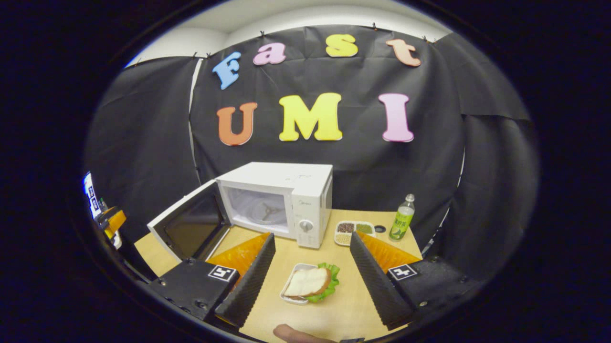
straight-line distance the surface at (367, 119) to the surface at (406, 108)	244 mm
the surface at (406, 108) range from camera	602 mm
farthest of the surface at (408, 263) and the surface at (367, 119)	The surface at (367, 119)
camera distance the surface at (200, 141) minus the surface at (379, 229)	365 mm
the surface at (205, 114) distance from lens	869 mm
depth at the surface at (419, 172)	679 mm
